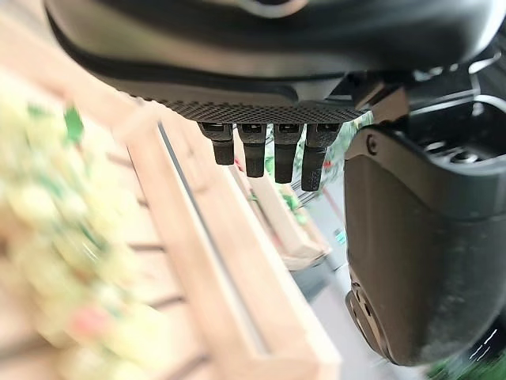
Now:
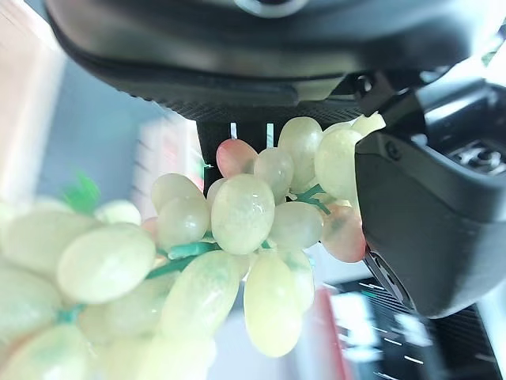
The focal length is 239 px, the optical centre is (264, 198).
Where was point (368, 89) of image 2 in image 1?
on the gripper
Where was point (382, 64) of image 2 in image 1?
on the gripper
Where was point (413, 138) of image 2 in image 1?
on the gripper
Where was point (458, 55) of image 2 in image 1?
on the gripper
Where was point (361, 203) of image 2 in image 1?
on the gripper
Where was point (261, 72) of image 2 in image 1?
on the gripper
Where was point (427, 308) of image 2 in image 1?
on the gripper
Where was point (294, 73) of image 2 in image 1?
on the gripper
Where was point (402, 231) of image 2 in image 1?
on the gripper
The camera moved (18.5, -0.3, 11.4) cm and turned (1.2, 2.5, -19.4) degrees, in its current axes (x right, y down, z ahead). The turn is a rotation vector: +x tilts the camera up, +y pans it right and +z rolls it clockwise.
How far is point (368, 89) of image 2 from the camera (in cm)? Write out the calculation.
In image 1: it moves with the camera, so can't triangulate
Depth ~ 5.5 cm
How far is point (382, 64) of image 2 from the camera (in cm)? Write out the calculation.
In image 1: it moves with the camera, so can't triangulate
Depth ~ 4.7 cm
